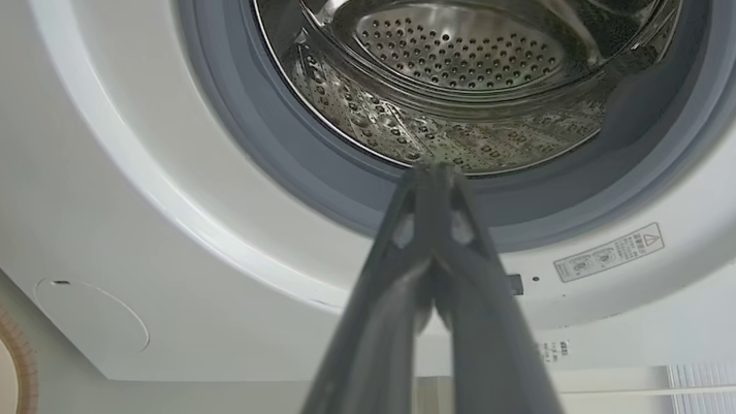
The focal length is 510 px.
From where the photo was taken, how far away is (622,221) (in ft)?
1.140

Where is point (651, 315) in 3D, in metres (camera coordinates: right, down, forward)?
(0.216, 0.085, 0.373)

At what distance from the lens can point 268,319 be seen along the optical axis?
0.473m

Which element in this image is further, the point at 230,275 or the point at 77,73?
the point at 230,275

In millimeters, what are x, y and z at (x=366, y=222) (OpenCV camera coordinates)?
(0, 12, 395)

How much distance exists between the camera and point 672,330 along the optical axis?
1.246 ft

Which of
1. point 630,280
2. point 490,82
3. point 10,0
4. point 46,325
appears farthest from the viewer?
point 490,82

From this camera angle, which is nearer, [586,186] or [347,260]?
[586,186]

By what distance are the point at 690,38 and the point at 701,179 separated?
0.315 ft

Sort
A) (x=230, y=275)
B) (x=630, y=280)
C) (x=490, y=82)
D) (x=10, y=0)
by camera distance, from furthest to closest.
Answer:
(x=490, y=82)
(x=230, y=275)
(x=630, y=280)
(x=10, y=0)

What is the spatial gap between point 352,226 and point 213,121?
0.126 meters

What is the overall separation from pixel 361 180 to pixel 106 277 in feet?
0.796

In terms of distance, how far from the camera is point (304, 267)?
0.445 m

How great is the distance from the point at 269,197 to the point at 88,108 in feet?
0.440

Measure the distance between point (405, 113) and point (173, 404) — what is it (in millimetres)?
494

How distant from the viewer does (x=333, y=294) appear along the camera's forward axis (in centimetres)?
44.8

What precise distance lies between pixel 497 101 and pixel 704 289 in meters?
0.438

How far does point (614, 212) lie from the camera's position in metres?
0.340

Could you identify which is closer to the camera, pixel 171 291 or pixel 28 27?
pixel 28 27

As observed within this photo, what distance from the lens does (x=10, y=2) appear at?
0.319m

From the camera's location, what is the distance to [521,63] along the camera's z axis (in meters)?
0.684

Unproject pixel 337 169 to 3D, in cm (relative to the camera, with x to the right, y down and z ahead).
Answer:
(-2.4, -2.9, 40.7)

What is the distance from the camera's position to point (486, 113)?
0.720m
